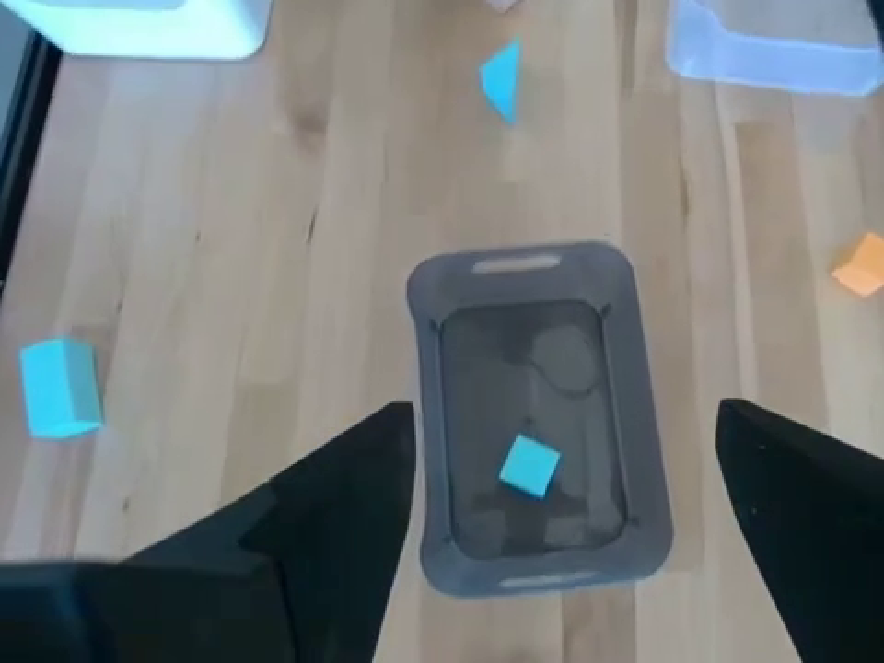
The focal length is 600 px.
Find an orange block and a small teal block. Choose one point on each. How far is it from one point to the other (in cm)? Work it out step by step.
Orange block: pixel (866, 267), depth ~ 42.3 cm
Small teal block: pixel (63, 406), depth ~ 40.3 cm
Offset in the image plane ~ 56.8 cm
Depth offset = 42.3 - 40.3 = 2.0 cm
Distance = sqrt(offset in the image plane**2 + depth offset**2) = sqrt(56.8**2 + 2.0**2) = 56.8 cm
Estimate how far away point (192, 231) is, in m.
0.469
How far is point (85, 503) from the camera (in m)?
0.415
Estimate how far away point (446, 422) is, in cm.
42.6
